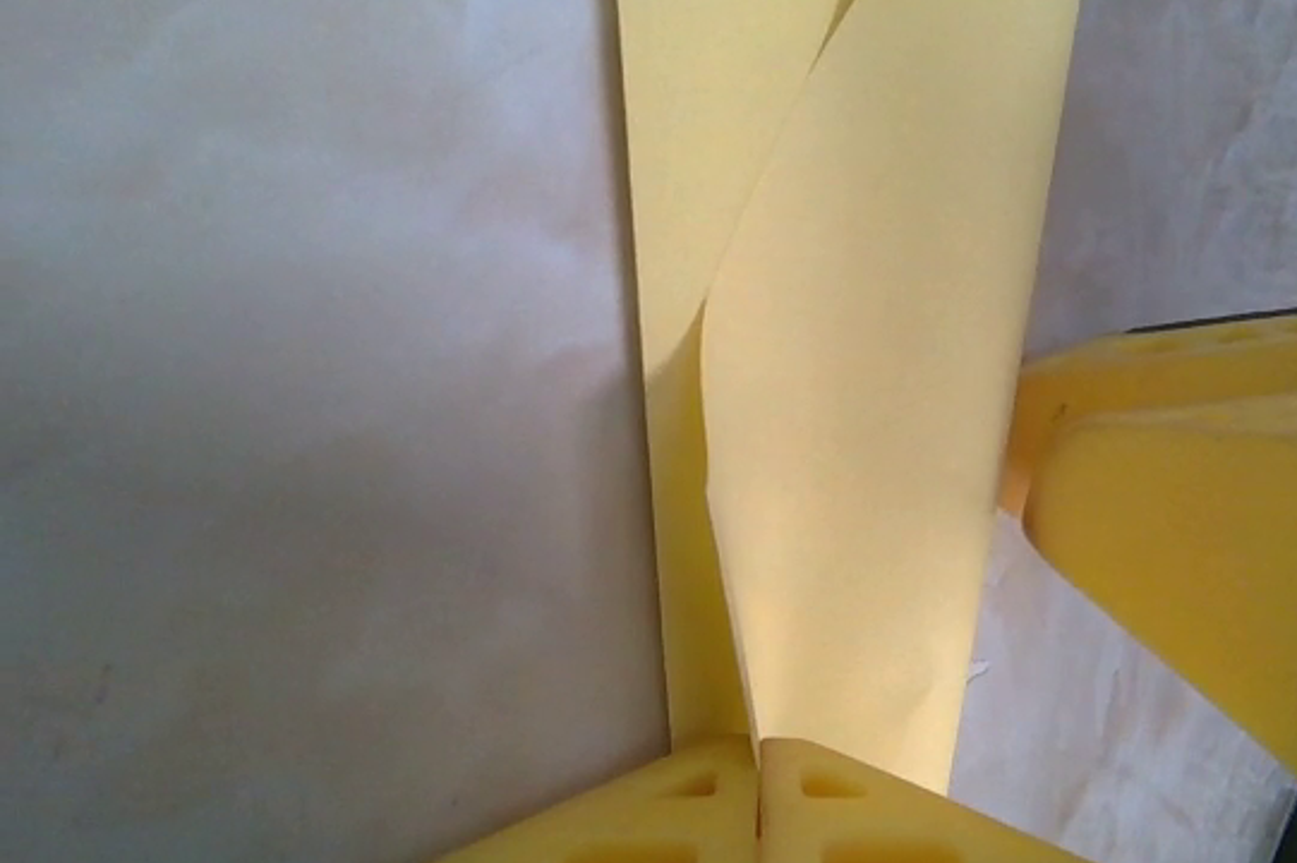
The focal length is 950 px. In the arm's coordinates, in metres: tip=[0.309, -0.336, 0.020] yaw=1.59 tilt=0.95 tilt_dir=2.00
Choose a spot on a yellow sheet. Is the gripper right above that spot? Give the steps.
Yellow sheet: pixel (840, 180)
Where the gripper would land: (715, 769)
Error right in the picture ≈ 0.014 m
Error up in the picture ≈ 0.061 m
Picture right, in the arm's axes = (cos(yaw), sin(yaw)) = (cos(1.59), sin(1.59)) = (-0.019, 1.000)
Picture up, in the arm's axes = (-sin(yaw), cos(yaw)) = (-1.000, -0.019)
Move = error right * picture right + error up * picture up = 0.014 * (-0.019, 1.000) + 0.061 * (-1.000, -0.019) = (-0.061, 0.013) m
Target = tip + move = (0.309, -0.336) + (-0.061, 0.013) = (0.248, -0.323) m
Distance to move = sqrt((-0.061)^2 + 0.013^2) = 0.062 m
Lined up (within 0.02 m)? 0.062 >= 0.02, so no
